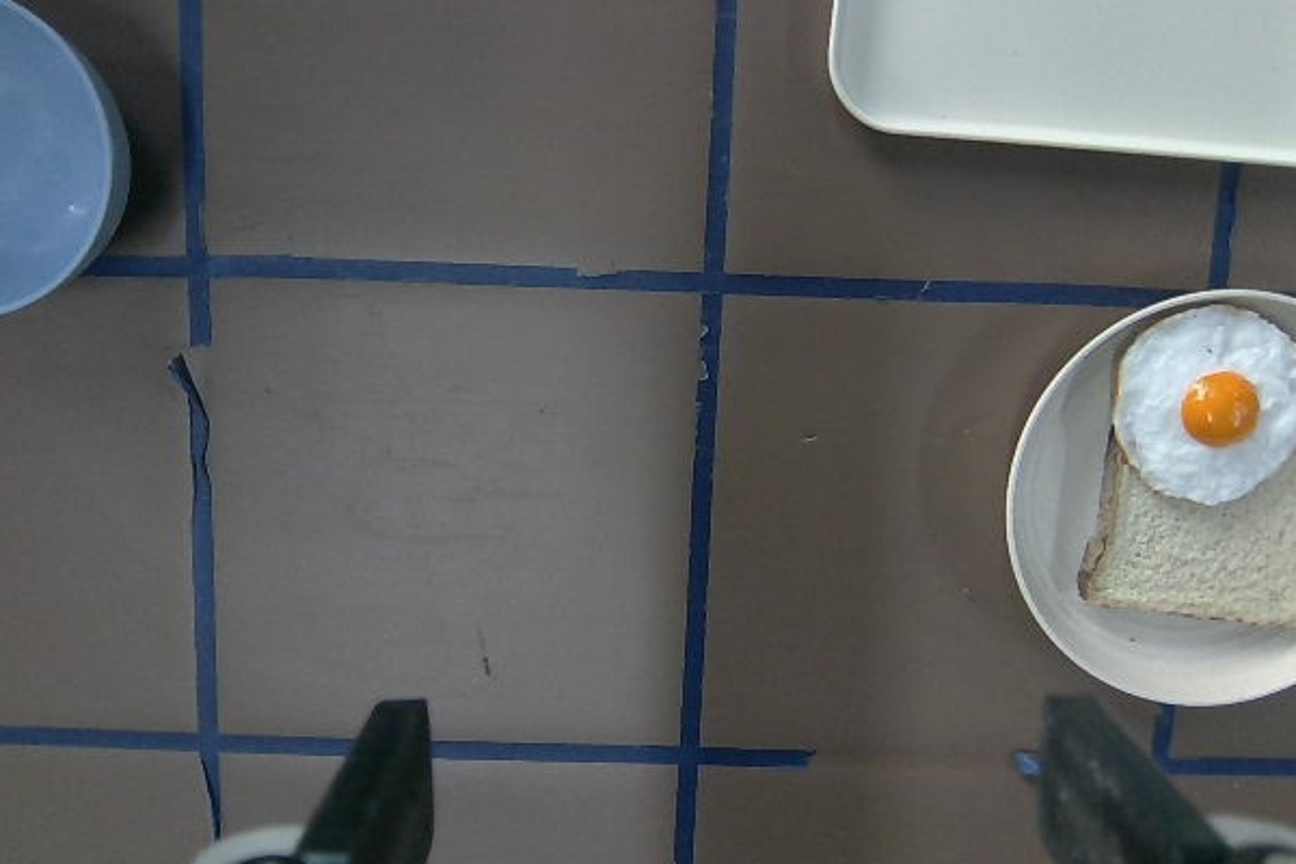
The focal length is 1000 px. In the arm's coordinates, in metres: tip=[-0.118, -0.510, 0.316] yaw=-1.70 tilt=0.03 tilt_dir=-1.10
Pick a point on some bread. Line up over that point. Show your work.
Bread: pixel (1240, 560)
Where the gripper would land: (664, 419)
Offset right in the image ≈ 0.275 m
Offset up in the image ≈ -0.071 m
Image right, in the arm's axes = (cos(yaw), sin(yaw)) = (cos(-1.70), sin(-1.70)) = (-0.129, -0.992)
Image up, in the arm's axes = (-sin(yaw), cos(yaw)) = (0.992, -0.129)
Move = offset right × image right + offset up × image up = 0.275 × (-0.129, -0.992) + (-0.071) × (0.992, -0.129) = (-0.106, -0.264) m
New position = tip + move = (-0.118, -0.510) + (-0.106, -0.264) = (-0.224, -0.774) m
Length of the move = √((-0.106)² + (-0.264)²) = 0.284 m
Lined up before the move (within 0.02 m)? 0.284 ≥ 0.02, so no
